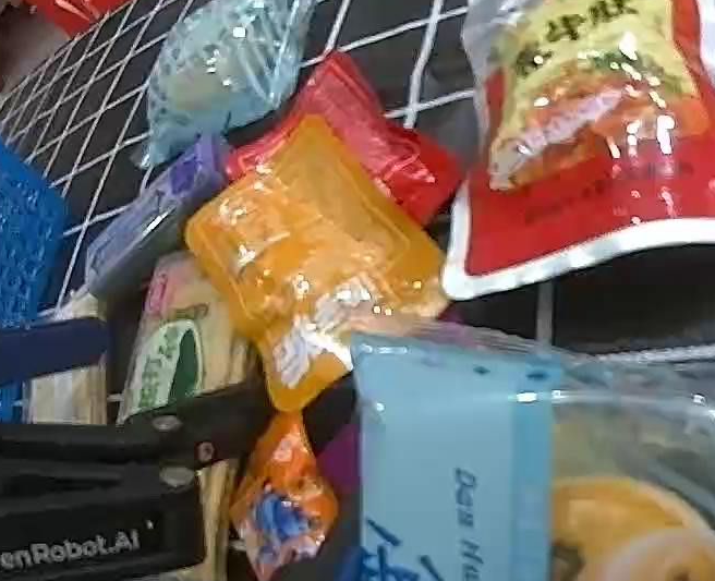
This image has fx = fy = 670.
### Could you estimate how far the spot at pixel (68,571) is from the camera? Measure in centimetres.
11.4

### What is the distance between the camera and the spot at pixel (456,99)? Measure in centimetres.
20.9

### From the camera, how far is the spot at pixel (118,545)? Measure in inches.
4.8

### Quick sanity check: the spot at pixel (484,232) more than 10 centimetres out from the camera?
yes

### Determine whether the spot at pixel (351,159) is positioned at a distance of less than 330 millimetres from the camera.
yes

